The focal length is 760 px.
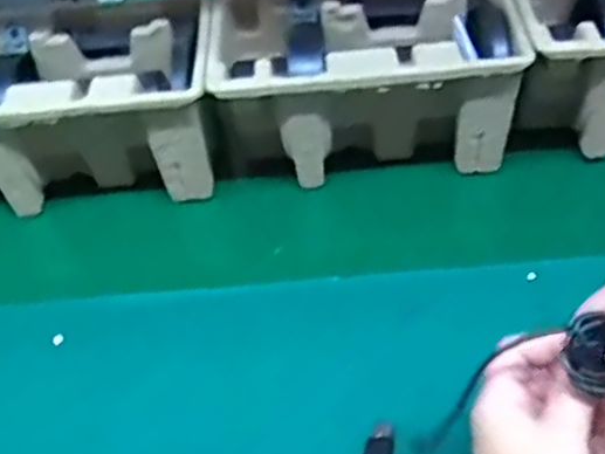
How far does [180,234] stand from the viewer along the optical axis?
61.6 cm

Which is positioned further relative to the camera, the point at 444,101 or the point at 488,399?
the point at 444,101

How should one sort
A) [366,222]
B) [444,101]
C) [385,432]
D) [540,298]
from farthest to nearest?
[366,222], [444,101], [540,298], [385,432]

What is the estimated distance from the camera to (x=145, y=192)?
616 mm

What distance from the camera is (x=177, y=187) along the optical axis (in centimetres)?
59.1

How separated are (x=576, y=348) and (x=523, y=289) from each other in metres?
0.179

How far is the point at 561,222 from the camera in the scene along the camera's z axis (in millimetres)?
612

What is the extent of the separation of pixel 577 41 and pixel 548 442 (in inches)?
11.71

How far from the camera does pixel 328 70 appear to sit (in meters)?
0.535

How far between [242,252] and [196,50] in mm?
161

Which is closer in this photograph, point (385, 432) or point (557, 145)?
point (385, 432)

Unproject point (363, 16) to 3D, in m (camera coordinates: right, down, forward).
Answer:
(0.048, -0.163, 0.597)

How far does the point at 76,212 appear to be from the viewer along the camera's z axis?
2.024 feet

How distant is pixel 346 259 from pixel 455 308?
130 millimetres

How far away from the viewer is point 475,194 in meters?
0.616

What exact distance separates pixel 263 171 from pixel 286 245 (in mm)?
64

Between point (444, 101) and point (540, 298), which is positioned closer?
point (540, 298)

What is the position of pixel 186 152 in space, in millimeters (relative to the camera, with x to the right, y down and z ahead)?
(-86, -55, 567)

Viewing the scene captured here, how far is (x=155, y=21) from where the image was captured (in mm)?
599

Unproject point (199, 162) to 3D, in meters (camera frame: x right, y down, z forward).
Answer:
(-0.078, -0.049, 0.580)

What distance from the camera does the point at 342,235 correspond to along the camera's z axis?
0.609m

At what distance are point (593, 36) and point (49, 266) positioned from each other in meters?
0.446

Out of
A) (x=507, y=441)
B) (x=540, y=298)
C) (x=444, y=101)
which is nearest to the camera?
(x=507, y=441)
